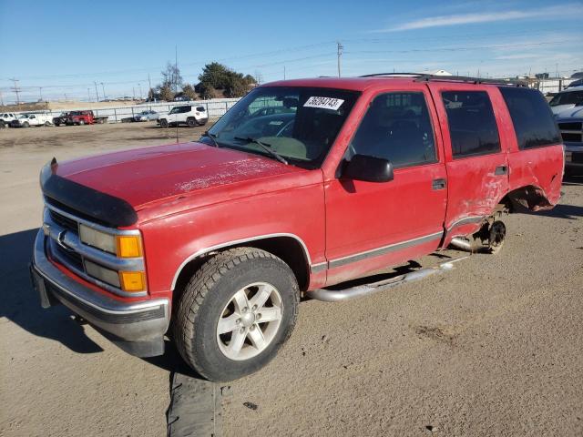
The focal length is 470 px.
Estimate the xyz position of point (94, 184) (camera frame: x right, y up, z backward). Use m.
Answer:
(-1.23, 0.21, -2.94)

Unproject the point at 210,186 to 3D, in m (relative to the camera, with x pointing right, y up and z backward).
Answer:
(-0.48, 0.19, -2.84)

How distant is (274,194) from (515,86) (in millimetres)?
3384

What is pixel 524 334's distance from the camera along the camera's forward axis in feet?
12.0

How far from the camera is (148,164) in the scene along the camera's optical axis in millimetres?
3326

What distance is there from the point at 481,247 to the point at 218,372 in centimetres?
335

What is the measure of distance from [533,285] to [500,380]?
1.80 meters

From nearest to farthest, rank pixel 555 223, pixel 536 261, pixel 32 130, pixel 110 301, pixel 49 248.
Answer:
pixel 110 301 → pixel 49 248 → pixel 536 261 → pixel 555 223 → pixel 32 130

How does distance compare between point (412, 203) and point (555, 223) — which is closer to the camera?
point (412, 203)

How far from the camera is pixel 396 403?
2857 mm

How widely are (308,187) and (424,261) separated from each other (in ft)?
8.05

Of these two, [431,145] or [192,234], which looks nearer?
[192,234]

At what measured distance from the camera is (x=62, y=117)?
47594 mm

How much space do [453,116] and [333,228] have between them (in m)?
1.65

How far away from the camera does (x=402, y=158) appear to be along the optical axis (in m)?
3.69

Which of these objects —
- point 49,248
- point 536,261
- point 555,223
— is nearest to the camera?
point 49,248

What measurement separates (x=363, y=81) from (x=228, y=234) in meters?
1.81

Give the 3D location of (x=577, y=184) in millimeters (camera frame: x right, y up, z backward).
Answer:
(5721, 684, -9461)

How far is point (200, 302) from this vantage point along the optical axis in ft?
9.07

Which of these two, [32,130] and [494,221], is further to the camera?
[32,130]

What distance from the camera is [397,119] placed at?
147 inches

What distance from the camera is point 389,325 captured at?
382cm

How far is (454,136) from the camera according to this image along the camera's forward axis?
13.2ft
